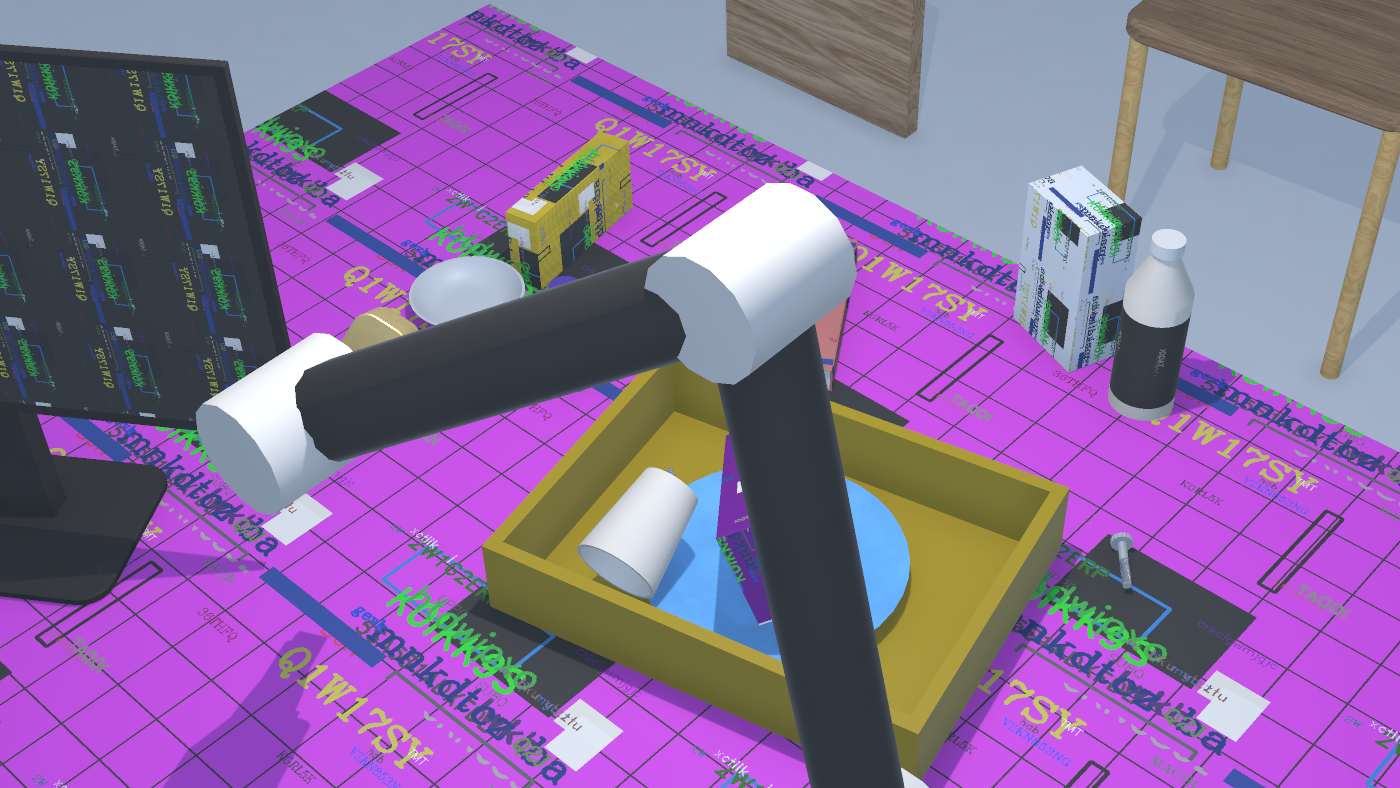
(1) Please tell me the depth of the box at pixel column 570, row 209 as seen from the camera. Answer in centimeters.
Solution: 193 centimetres
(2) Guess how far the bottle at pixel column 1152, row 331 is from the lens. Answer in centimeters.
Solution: 170 centimetres
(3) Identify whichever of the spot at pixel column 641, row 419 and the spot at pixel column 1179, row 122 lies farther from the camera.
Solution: The spot at pixel column 1179, row 122
